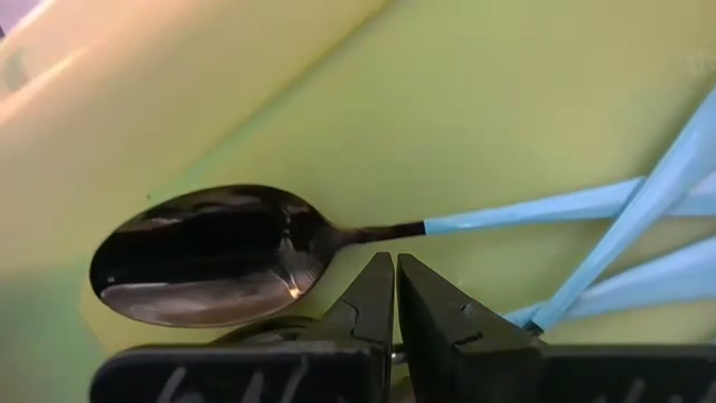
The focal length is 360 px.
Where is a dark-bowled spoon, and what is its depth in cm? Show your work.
Position in the image: (213, 256)
Opposite edges: (91, 277), (631, 191)
Size in pixels = √((631 − 91)² + (277 − 191)²) = 547 px
Actual size ≈ 15.9 cm
Distance = focal length × actual size ÷ size in pixels = 360 × 15.9 ÷ 547 = 10.5 cm
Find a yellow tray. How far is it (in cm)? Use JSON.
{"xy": [449, 101], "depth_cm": 11.4}
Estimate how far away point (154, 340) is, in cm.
12.2
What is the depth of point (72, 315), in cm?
12.5
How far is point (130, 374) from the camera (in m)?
0.035
